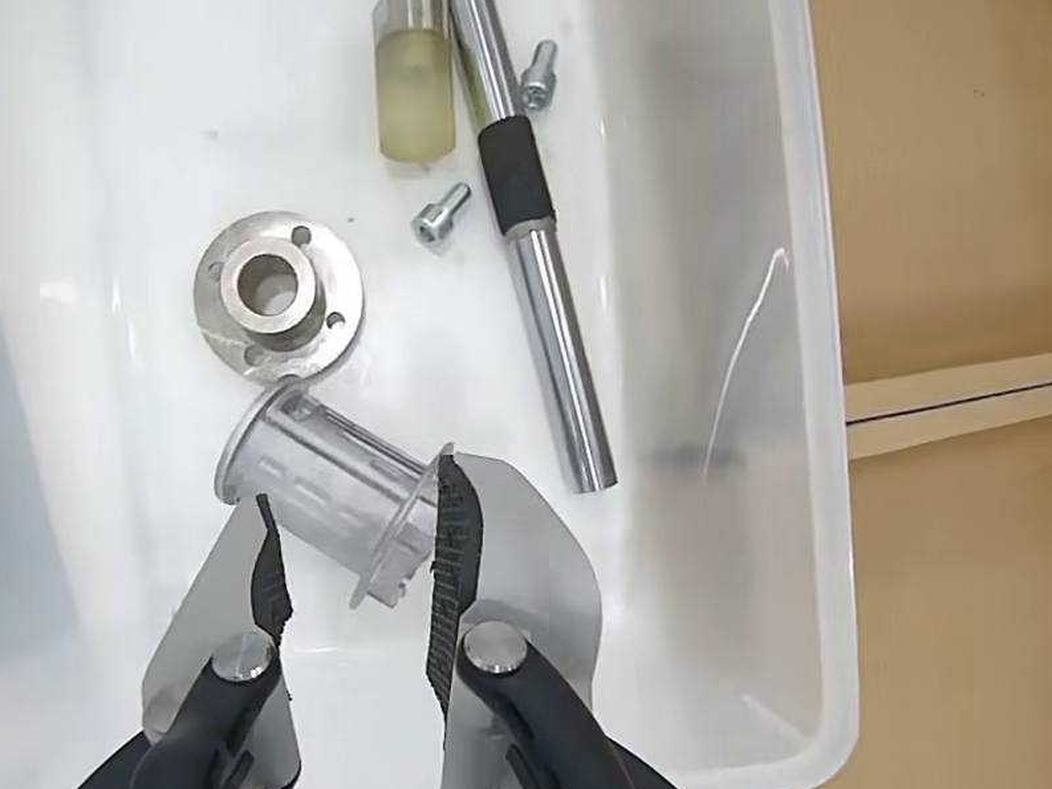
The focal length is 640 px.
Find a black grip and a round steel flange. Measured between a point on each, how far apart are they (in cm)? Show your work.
Black grip: at (514, 174), depth ≈ 21.6 cm
Round steel flange: at (279, 291), depth ≈ 22.3 cm
Gap in the image plane ≈ 8.9 cm
Depth gap = 22.3 − 21.6 = 0.7 cm
Total distance = √(gap in the image plane² + depth gap²) = √(8.9² + 0.7²) = 8.9 cm
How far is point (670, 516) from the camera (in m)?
0.23
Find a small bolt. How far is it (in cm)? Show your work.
Location: (431, 223)
Edge pixels: (419, 240), (467, 185)
Apparent size = √((467 − 419)² + (240 − 185)²) = 73 px
True size ≈ 2.6 cm
Depth = focal length × true size ÷ apparent size = 640 × 2.6 ÷ 73 = 22.8 cm
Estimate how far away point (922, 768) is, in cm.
24.0
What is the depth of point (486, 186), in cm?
23.1
